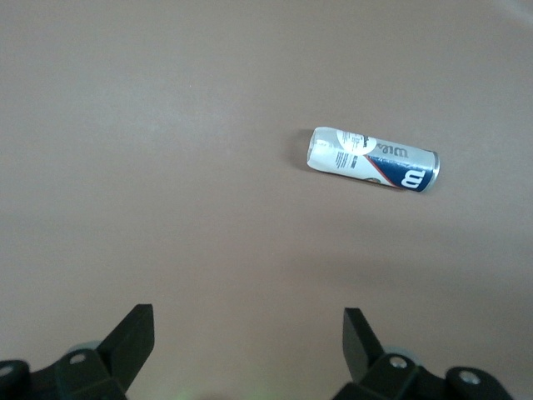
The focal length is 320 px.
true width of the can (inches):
2.8
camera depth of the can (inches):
20.9
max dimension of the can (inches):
8.6
